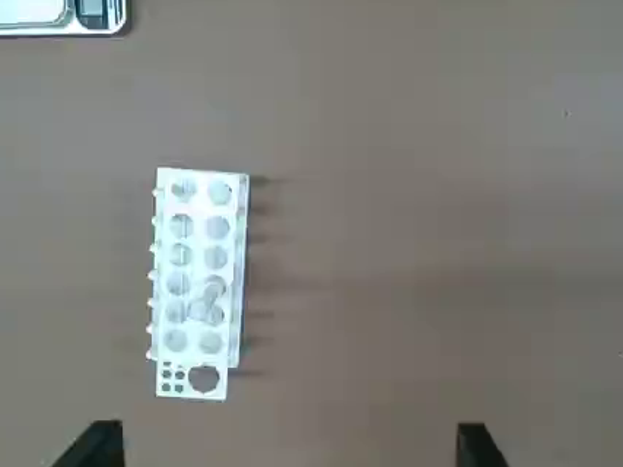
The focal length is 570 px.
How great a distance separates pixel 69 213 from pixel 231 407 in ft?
0.94

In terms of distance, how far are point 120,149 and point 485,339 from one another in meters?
0.46

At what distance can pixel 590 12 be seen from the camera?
60.4cm

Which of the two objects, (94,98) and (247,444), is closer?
(94,98)

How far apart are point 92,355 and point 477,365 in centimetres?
44.6

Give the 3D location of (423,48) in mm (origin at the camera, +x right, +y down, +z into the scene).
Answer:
(121, -198, 609)

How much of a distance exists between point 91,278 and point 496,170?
469mm

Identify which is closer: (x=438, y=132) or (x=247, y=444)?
(x=438, y=132)

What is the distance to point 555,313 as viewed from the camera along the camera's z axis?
64.5cm

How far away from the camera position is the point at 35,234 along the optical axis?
0.63 m

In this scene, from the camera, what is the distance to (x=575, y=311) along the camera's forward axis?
0.65 metres

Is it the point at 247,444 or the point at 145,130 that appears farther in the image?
the point at 247,444

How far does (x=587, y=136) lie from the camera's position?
2.034ft

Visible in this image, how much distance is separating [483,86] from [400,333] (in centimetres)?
28.9

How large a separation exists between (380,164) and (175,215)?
0.752 ft

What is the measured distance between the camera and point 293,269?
2.096 ft

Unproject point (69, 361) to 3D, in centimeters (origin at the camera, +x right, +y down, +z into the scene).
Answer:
(-27.8, 14.7, 65.2)

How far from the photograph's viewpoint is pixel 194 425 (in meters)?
0.66

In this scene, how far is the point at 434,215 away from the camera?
0.63 meters

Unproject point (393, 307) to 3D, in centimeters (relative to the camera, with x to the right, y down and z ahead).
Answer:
(9.4, 8.4, 64.4)

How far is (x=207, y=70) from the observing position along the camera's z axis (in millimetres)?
612
